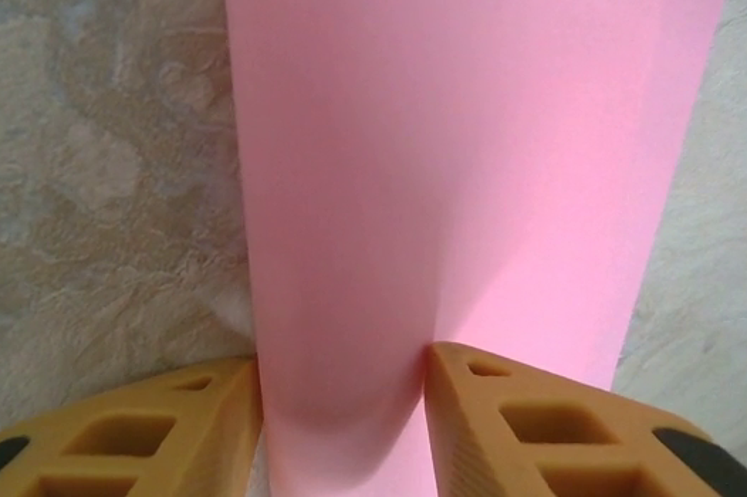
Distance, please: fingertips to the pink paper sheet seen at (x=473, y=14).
About 0.061 metres from the pink paper sheet seen at (x=473, y=14).
